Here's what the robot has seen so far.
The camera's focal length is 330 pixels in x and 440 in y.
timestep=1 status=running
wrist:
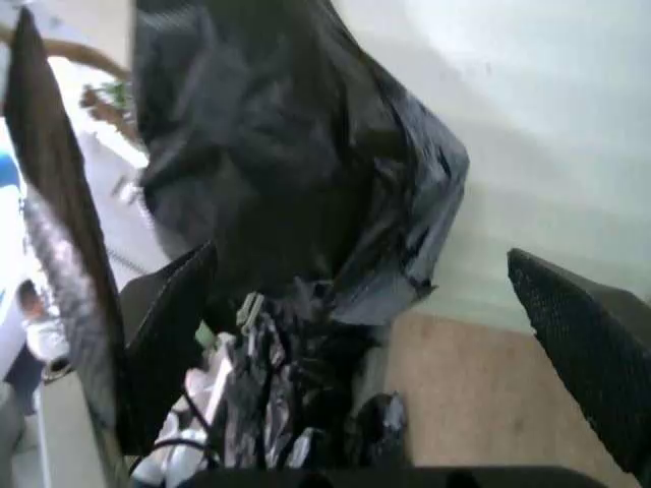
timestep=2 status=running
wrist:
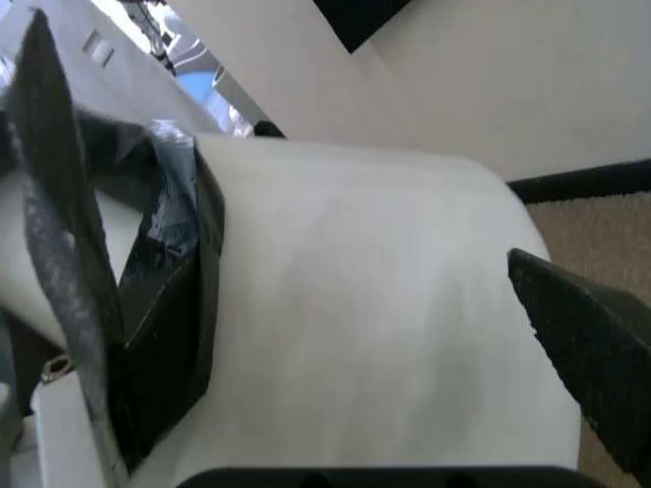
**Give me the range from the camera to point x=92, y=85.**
104.5 centimeters.

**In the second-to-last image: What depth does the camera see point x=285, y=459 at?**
82.4 centimeters.

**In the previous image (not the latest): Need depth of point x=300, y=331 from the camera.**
93.6 centimeters.

